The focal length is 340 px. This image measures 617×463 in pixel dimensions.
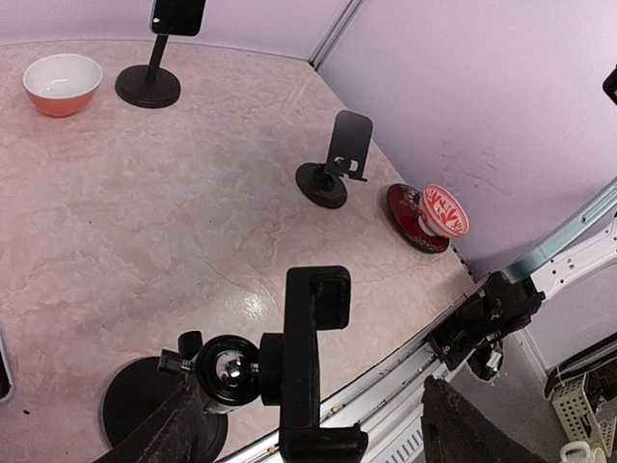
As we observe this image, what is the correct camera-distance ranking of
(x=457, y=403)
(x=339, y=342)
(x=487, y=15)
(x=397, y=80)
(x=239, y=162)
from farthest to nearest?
(x=397, y=80), (x=487, y=15), (x=239, y=162), (x=339, y=342), (x=457, y=403)

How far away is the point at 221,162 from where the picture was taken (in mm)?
471

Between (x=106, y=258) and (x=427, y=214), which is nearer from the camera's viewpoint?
(x=106, y=258)

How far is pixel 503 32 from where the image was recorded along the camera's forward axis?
539 millimetres

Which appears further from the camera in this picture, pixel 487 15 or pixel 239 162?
pixel 487 15

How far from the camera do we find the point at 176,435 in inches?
2.85

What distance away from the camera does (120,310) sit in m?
0.289

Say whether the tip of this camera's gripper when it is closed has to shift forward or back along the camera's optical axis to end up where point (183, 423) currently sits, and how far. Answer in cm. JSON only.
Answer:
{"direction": "back", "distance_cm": 1.7}

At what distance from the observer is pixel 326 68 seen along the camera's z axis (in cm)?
90.7

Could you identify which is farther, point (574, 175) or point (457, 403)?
point (574, 175)

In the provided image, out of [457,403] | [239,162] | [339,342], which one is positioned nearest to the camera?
[457,403]

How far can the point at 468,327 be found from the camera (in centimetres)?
48.6

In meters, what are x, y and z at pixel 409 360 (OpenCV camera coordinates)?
(0.136, 0.174, 0.429)

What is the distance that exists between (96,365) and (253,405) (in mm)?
153

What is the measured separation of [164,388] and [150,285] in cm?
10.7

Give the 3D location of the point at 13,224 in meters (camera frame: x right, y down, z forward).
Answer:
(-0.314, -0.008, 0.265)

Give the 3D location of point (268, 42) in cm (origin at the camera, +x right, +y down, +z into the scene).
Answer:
(-10.5, -48.1, 77.3)

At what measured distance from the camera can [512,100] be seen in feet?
1.869

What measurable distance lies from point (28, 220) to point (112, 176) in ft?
0.392

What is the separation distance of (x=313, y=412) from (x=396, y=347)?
0.378m

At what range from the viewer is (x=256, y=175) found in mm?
493

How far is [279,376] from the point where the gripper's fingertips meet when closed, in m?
0.014

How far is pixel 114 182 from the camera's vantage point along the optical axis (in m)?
0.362

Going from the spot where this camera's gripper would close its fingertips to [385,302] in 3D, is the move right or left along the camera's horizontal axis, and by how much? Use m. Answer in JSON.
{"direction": "right", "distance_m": 0.106}

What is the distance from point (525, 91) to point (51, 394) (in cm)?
84.2

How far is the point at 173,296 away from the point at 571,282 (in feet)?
1.699

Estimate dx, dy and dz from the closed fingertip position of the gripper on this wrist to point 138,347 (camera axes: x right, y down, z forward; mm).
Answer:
(-161, 57, 184)
